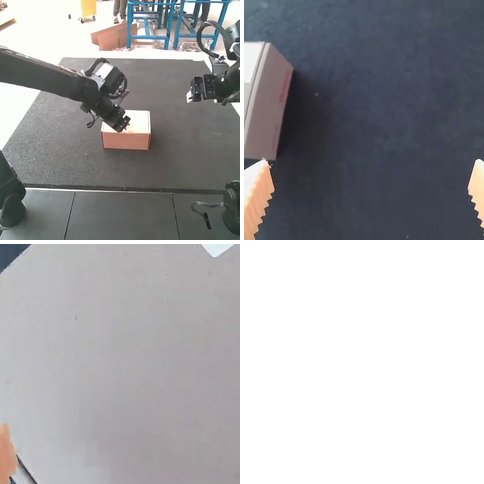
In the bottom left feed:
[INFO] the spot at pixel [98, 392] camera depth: 13.3 centimeters
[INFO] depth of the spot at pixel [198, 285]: 13.0 centimeters
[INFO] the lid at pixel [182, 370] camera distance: 12.8 centimeters
